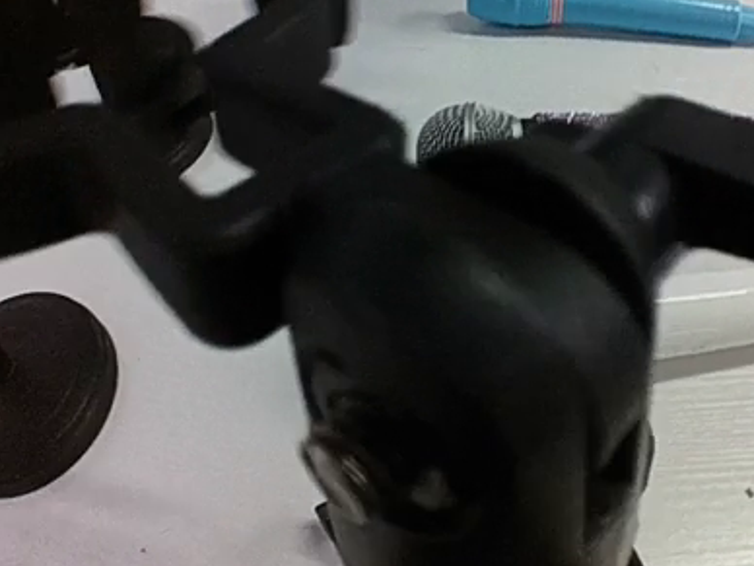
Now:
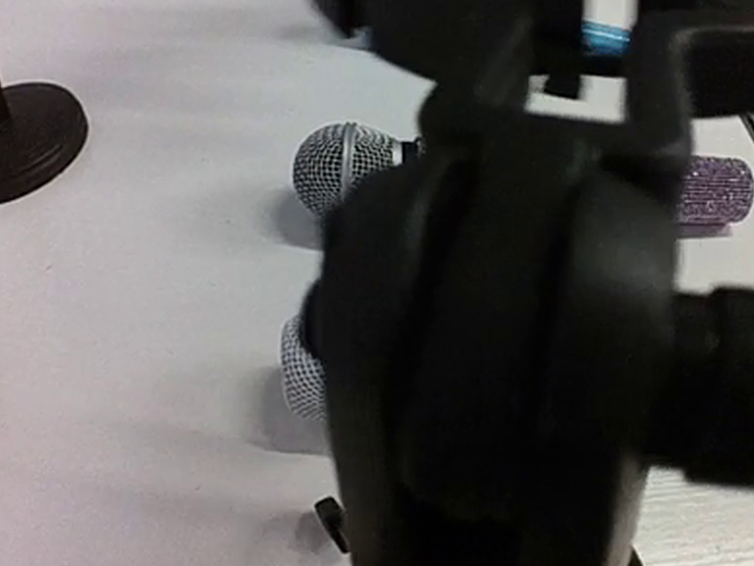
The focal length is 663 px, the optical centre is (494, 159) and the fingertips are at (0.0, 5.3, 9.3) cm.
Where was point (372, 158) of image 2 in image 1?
[492, 135]
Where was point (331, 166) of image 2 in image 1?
[454, 144]
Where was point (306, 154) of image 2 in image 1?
[427, 135]
